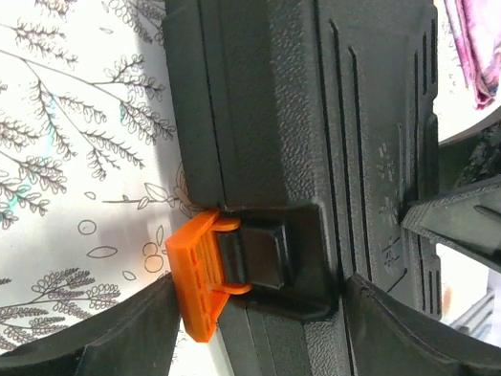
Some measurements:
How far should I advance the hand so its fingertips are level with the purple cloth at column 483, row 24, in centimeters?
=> ~36.4 centimeters.
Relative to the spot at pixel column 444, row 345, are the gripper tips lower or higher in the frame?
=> Higher.
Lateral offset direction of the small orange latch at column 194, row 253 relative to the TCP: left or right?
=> Left.
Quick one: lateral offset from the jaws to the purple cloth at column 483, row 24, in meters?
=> 0.243 meters right.
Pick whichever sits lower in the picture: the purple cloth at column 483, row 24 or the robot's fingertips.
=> The robot's fingertips.
